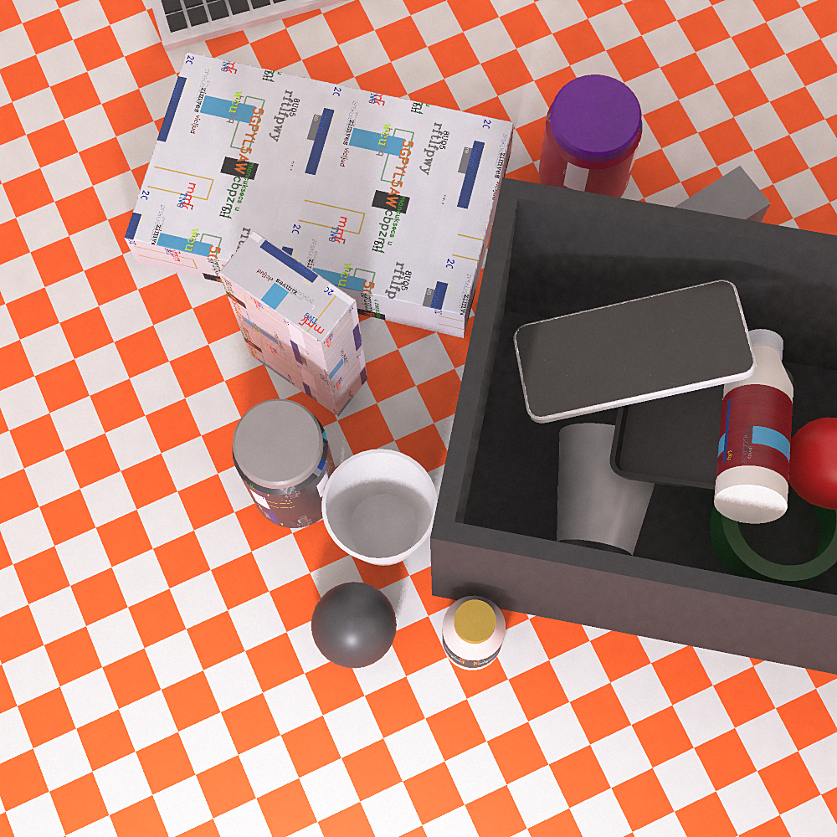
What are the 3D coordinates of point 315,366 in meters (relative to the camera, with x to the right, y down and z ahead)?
(-0.078, -0.039, 1.070)

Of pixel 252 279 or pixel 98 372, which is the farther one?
pixel 98 372

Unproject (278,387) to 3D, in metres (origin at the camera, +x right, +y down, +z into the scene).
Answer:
(-0.116, -0.025, 1.179)

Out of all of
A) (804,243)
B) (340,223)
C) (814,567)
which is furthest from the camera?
(340,223)

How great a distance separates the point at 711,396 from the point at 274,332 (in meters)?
0.327

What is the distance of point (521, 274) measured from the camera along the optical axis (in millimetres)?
1111

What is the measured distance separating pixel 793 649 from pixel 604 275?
30.9cm

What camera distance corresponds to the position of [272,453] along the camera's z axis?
1.019 m

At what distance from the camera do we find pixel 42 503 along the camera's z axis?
3.785 feet

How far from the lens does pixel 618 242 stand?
40.19 inches

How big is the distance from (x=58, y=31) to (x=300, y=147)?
0.902 feet

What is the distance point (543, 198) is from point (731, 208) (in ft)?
0.795

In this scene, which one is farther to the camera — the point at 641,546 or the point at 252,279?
the point at 641,546

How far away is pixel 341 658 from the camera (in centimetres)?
106.6

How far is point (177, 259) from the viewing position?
117.8 cm

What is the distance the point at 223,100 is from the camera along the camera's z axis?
47.05 inches

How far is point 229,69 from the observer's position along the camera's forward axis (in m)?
1.203
